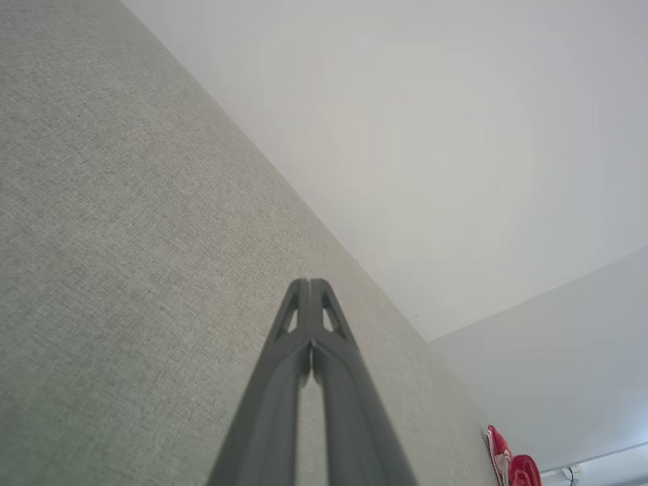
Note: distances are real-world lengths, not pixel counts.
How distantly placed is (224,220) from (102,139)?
0.101 meters

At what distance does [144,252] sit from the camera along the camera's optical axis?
19.4cm

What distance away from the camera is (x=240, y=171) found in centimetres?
33.7

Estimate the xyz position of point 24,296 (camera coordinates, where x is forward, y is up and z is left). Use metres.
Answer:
(0.139, -0.024, 0.132)

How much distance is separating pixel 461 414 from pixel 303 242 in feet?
0.976

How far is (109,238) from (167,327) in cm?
6.0

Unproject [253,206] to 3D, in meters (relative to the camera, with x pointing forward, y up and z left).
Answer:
(0.316, 0.036, 0.068)

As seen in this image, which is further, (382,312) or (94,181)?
(382,312)

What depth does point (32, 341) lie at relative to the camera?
13.4 cm

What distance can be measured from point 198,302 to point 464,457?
1.144 feet

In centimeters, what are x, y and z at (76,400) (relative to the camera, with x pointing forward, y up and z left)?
(13.7, -6.8, 10.6)

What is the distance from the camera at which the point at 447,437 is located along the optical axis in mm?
359

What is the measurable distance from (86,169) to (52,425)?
0.456ft

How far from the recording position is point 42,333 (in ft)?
0.453

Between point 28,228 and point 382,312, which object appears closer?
point 28,228

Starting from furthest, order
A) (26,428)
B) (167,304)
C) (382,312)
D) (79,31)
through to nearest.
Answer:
(382,312) → (79,31) → (167,304) → (26,428)

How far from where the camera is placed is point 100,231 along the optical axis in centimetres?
18.0

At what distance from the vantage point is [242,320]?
0.228 meters

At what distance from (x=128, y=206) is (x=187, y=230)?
41 millimetres

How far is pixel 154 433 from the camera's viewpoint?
0.155m

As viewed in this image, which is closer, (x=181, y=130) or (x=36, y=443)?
(x=36, y=443)

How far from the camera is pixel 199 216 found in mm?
248

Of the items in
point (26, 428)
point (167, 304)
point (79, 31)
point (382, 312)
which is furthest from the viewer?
point (382, 312)
